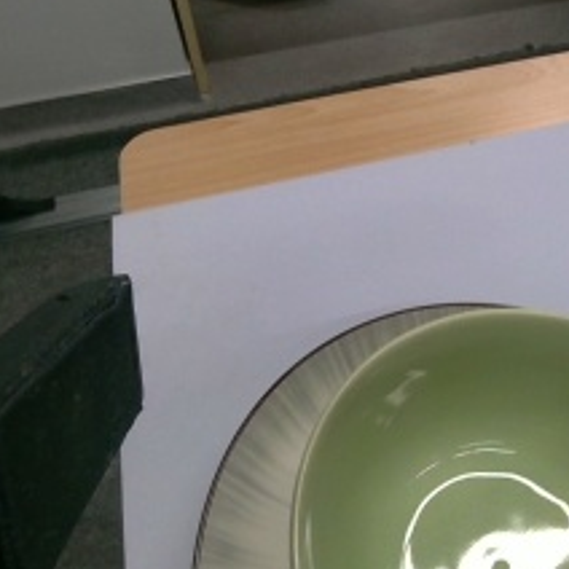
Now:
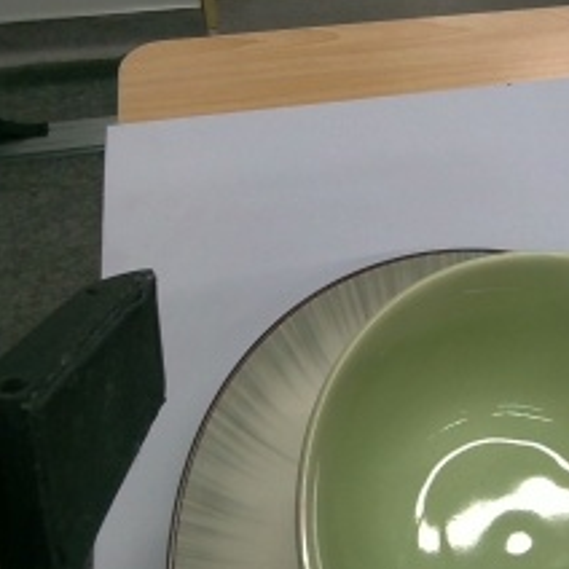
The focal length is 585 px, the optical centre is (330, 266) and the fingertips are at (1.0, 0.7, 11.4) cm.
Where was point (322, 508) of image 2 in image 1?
[316, 548]
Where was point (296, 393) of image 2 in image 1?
[294, 447]
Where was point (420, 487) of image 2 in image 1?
[407, 522]
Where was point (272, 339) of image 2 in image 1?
[270, 401]
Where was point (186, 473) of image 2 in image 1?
[202, 529]
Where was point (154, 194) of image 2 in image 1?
[158, 275]
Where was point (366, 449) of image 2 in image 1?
[354, 493]
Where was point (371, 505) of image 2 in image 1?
[364, 544]
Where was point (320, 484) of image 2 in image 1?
[313, 525]
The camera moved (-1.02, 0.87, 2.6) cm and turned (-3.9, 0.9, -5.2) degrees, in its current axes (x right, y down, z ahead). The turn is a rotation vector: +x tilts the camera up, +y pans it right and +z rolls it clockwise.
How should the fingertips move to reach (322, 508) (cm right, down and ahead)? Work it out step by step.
Same point in image 1: (316, 548)
Lens distortion: small
Without the rotation = (316, 548) rotated by (3.9, -0.9, 5.2) degrees = (284, 498)
Parallax in x = 284 - 322 = -38 px
Pixels from centre = 284 - 330 = -46 px
Depth = (focal length * move right - pixels from centre * move ahead) / parallax = (585 * (-1.02) - (-46) * 2.6) / (-38) = (-596.7 - (-119.6)) / (-38) = -477.1 / (-38) = 12.6 cm
Right of the camera = (x - centre x) * depth / focal length = (322 - 330) * 12.6 / 585 = -0.2 cm
Down from the camera = (y - centre y) * depth / focal length = (508 - 266) * 12.6 / 585 = 5.2 cm
From the fingertips = (right, down, depth) - fingertips = (-0.2, 5.2, 12.6) - (1.0, 0.7, 11.4) = (-1.2, 4.5, 1.2) cm
Would the fingertips close on that exact spot? no
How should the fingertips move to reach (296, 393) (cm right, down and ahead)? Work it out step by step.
Same point in image 1: (294, 447)
Lens distortion: small
Without the rotation = (294, 447) rotated by (3.9, -0.9, 5.2) degrees = (271, 400)
Parallax in x = 271 - 296 = -25 px
Pixels from centre = 271 - 330 = -59 px
Depth = (focal length * move right - pixels from centre * move ahead) / parallax = (585 * (-1.02) - (-59) * 2.6) / (-25) = (-596.7 - (-153.4)) / (-25) = -443.3 / (-25) = 17.7 cm
Right of the camera = (x - centre x) * depth / focal length = (296 - 330) * 17.7 / 585 = -1.0 cm
Down from the camera = (y - centre y) * depth / focal length = (393 - 266) * 17.7 / 585 = 3.8 cm
From the fingertips = (right, down, depth) - fingertips = (-1.0, 3.8, 17.7) - (1.0, 0.7, 11.4) = (-2.0, 3.1, 6.3) cm
Would the fingertips close on that exact spot? no
